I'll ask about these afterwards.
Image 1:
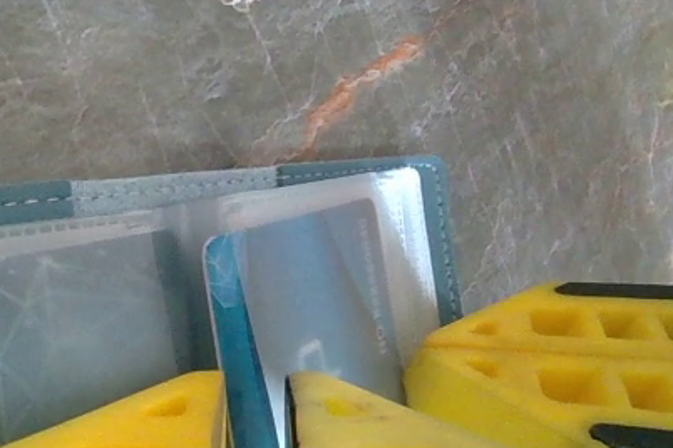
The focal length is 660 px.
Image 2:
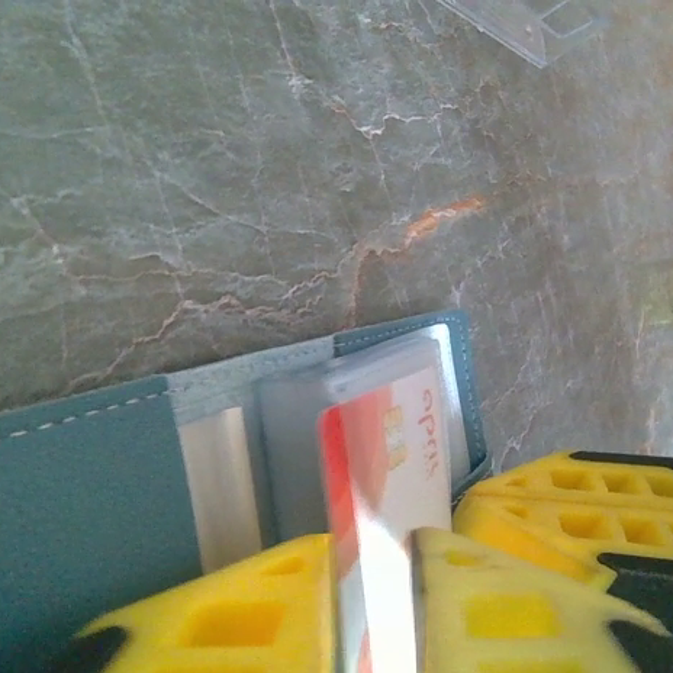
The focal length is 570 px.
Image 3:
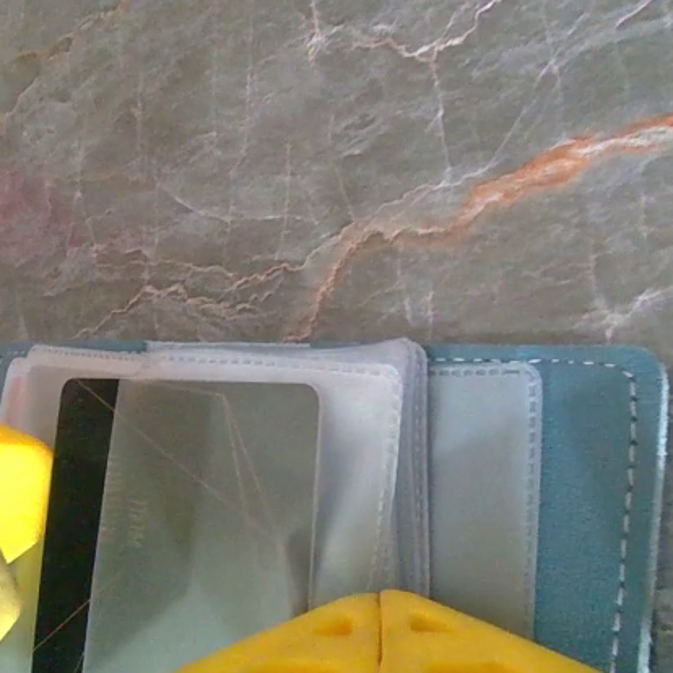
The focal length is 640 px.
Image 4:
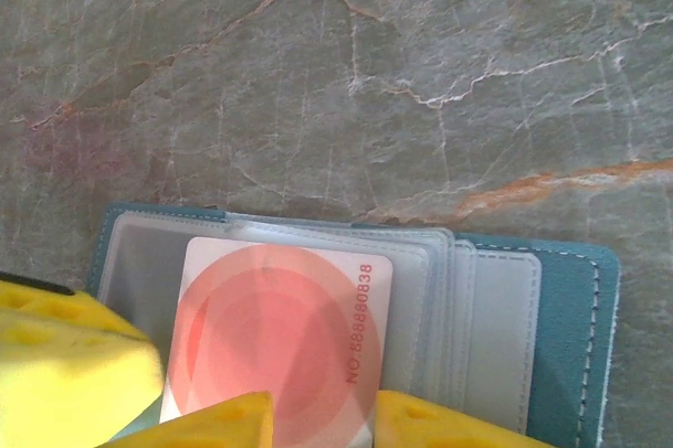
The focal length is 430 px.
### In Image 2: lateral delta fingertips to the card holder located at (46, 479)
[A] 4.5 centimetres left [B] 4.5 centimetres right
A

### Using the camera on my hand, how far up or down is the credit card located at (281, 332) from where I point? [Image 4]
0.8 centimetres up.

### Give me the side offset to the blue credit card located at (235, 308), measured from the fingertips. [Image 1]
0.4 centimetres left.

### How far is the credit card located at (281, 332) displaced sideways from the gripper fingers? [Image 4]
1.1 centimetres left.

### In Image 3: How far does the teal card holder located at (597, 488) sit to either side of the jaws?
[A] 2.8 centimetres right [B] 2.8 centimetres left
A

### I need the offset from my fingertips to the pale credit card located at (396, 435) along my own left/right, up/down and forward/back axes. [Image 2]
0.3 centimetres right / 0.6 centimetres up / 2.7 centimetres forward.

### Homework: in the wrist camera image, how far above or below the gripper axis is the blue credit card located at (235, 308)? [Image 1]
1.0 centimetres up.

